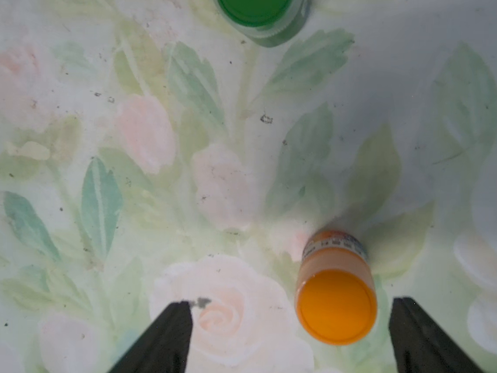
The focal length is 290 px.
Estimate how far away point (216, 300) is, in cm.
16.3
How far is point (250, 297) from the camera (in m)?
0.16
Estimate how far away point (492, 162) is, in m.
0.13
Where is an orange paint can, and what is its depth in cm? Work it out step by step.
Position in the image: (335, 284)
Edges: (296, 287), (374, 287)
Size in pixels = 374 - 296 = 78 px
Real size ≈ 3.0 cm
Depth = focal length * real size / size in pixels = 290 * 3.0 / 78 = 11.2 cm
